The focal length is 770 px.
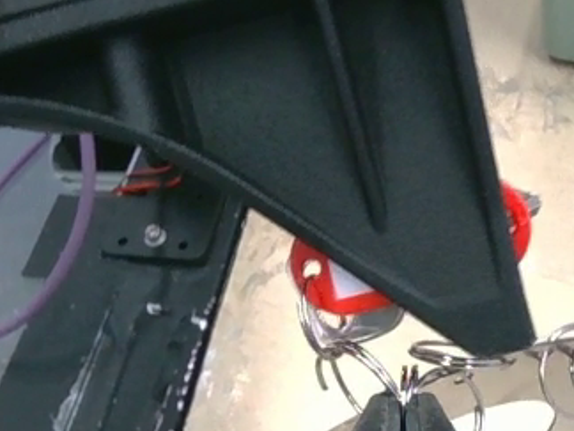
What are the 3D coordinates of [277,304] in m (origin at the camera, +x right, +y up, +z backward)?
(-0.004, -0.054, -0.471)

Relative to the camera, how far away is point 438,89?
14.0cm

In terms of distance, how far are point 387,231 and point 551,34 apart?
17.25 inches

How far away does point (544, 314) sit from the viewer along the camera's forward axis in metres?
0.428

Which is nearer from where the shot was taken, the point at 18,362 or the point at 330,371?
the point at 330,371

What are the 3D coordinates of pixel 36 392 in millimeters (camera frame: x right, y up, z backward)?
(-139, -101, -460)

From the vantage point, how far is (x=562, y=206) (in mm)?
472

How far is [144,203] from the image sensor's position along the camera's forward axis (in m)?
0.529

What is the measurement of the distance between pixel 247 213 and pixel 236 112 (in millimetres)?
374

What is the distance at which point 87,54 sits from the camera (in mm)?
147

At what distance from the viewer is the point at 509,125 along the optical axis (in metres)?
0.524

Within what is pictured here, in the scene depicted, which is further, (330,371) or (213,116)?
(330,371)

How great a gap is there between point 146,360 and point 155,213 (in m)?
0.104

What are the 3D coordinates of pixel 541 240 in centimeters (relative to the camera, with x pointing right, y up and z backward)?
(15.8, -1.5, -46.0)

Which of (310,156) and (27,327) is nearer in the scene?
(310,156)

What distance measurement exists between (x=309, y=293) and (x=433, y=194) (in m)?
0.033

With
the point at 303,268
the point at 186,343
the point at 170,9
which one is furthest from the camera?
the point at 186,343

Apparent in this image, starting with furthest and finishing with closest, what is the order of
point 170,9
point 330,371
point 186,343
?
point 186,343 > point 330,371 > point 170,9

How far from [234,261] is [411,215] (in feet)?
1.192

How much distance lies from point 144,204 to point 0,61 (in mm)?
386

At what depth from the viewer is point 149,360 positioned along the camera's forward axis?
1.517ft

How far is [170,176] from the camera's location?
0.536 m

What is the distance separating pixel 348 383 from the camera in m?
0.427
